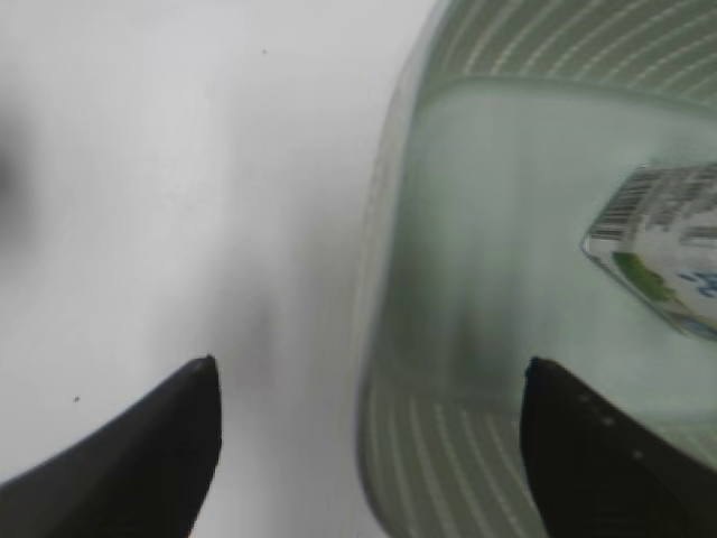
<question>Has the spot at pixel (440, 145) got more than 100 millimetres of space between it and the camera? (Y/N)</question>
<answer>Y</answer>
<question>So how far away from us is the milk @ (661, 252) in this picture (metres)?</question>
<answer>It's 0.176 metres away.</answer>
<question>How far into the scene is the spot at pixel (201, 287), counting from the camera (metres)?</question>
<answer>Its depth is about 0.198 metres.</answer>
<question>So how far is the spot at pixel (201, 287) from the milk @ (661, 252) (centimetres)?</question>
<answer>That's roughly 15.5 centimetres.</answer>
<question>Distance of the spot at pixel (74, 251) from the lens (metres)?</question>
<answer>Roughly 0.192 metres.</answer>
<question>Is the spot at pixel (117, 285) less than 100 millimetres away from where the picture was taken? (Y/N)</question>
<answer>N</answer>
